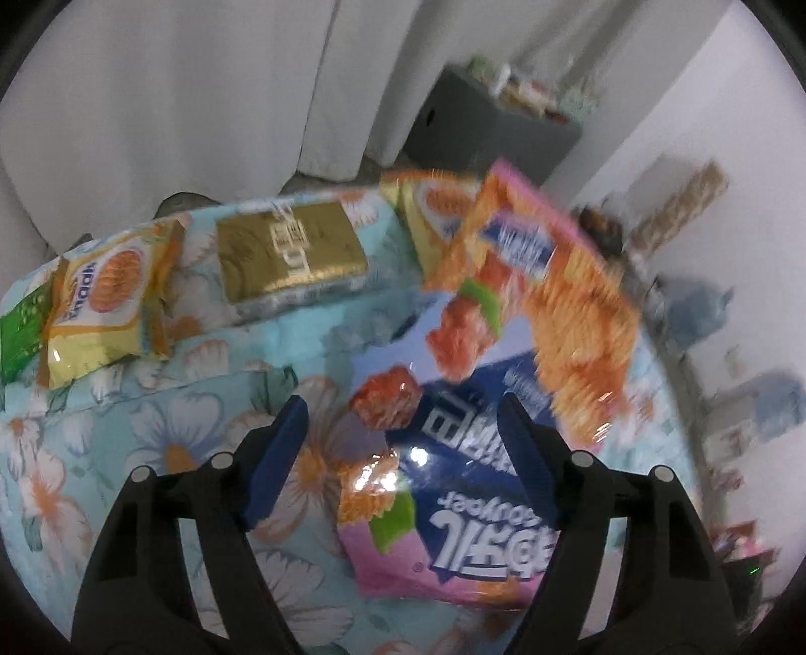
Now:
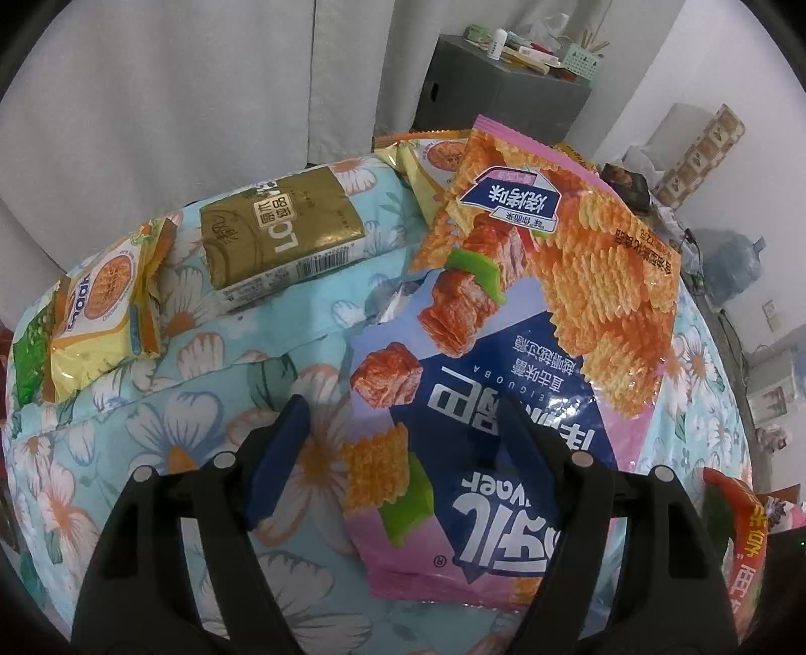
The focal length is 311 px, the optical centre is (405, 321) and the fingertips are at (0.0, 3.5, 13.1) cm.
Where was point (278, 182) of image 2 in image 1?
[293, 209]
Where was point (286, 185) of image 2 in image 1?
[301, 213]
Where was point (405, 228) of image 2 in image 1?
[400, 267]
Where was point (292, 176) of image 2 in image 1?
[308, 205]
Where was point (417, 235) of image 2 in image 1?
[411, 274]
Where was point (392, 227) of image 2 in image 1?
[388, 265]
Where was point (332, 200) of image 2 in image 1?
[341, 233]
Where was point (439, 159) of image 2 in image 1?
[436, 204]
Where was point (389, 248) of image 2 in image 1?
[385, 284]
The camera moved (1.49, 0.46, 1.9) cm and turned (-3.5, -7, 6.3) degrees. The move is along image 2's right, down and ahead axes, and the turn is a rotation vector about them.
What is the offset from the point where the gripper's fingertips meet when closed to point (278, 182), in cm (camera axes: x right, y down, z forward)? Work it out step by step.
Same point in image 1: (293, 209)
Lens distortion: too large to triangulate
Depth by eye ~ 13.7 cm
Right of the camera ~ -6.5 cm
Down from the camera ~ -7.1 cm
Offset = (right, down, depth) - fingertips = (-6.5, -7.1, 13.7) - (0.0, 3.5, 13.1) = (-6.5, -10.6, 0.6) cm
Between the fingers? no
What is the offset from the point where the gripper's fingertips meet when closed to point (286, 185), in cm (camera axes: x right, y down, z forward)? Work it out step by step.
Same point in image 1: (301, 213)
Lens distortion: too large to triangulate
Depth by eye ~ 13.6 cm
Right of the camera ~ -5.9 cm
Down from the camera ~ -6.8 cm
Offset = (right, down, depth) - fingertips = (-5.9, -6.8, 13.6) - (0.0, 3.5, 13.1) = (-5.9, -10.3, 0.5) cm
Between the fingers? no
